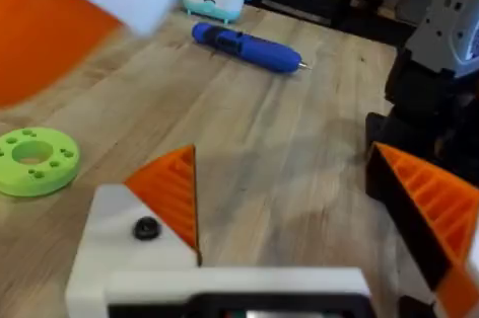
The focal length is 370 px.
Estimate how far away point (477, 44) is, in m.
0.36
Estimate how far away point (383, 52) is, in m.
0.83
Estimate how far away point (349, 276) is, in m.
0.12
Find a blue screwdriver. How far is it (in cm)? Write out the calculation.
Location: (267, 54)
Endpoints: (245, 60), (253, 36)
Span in the image = √((253 - 245)² + (60 - 36)²) = 25 px
Actual span ≈ 4.3 cm
Distance = focal length · actual span / span in the image = 370 · 4.3 / 25 = 63.6 cm
